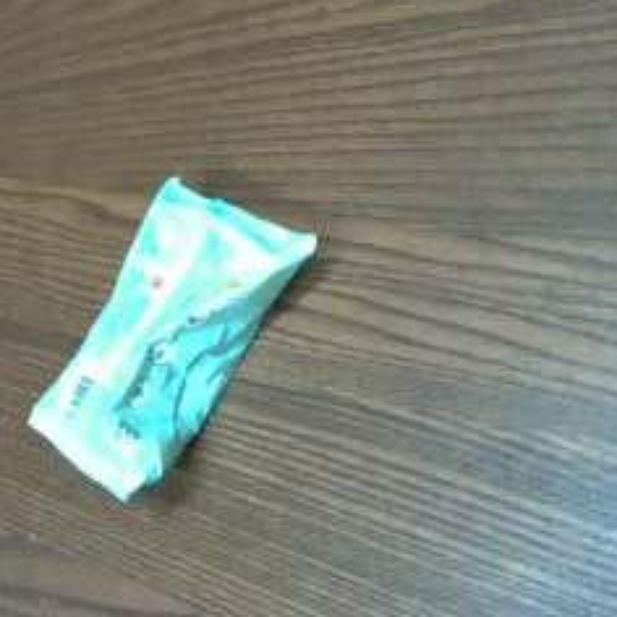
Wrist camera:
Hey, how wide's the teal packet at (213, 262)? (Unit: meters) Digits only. 0.056
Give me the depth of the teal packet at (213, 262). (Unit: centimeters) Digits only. 33.3
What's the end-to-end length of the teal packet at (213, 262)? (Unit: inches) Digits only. 4.9
